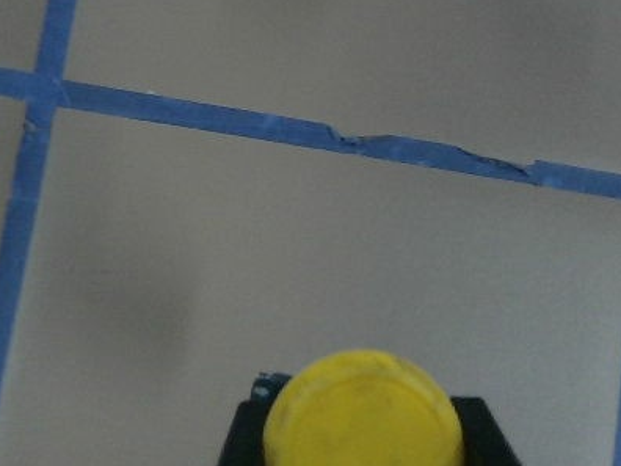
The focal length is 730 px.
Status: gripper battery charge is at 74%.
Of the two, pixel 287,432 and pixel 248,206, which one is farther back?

pixel 248,206

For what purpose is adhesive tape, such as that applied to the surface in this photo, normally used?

It is normally used for sticking things together, masking areas or marking out lines on a surface.

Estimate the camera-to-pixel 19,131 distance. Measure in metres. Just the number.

0.255

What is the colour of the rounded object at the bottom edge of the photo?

Bright yellow

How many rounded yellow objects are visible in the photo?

One

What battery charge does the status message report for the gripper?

The status message reports a gripper battery charge of 74%.

